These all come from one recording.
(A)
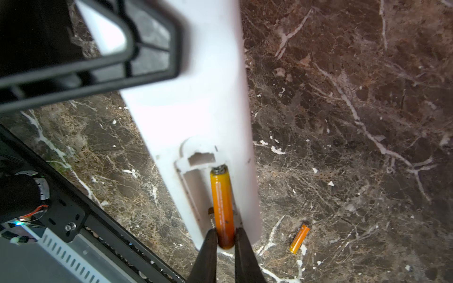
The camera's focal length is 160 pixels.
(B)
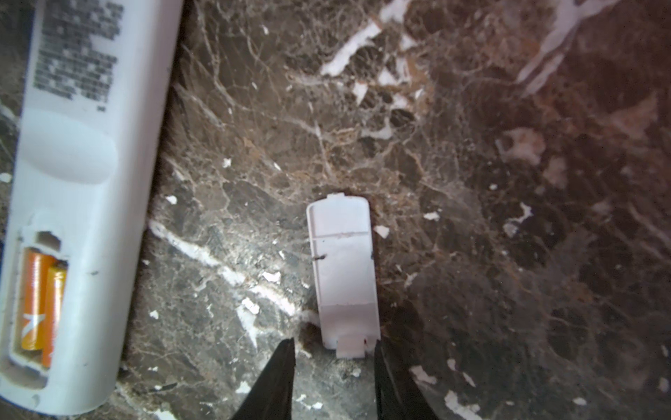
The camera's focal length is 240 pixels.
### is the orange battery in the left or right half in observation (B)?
left

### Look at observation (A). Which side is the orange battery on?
right

